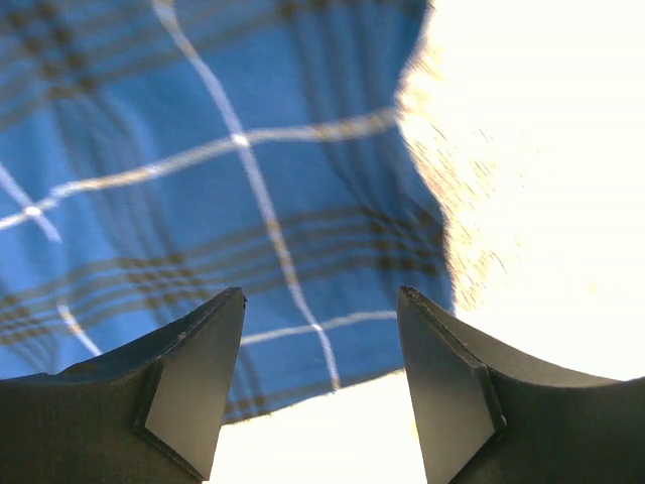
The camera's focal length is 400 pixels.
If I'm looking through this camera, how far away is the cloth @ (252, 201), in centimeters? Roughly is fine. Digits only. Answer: 19
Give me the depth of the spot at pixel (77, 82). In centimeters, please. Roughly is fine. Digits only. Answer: 17
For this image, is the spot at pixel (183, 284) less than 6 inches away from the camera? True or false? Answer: false
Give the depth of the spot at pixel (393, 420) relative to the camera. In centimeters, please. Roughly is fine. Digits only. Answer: 26
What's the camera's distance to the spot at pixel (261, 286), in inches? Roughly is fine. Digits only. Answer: 8
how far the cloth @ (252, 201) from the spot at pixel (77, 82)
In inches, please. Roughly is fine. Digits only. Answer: 4
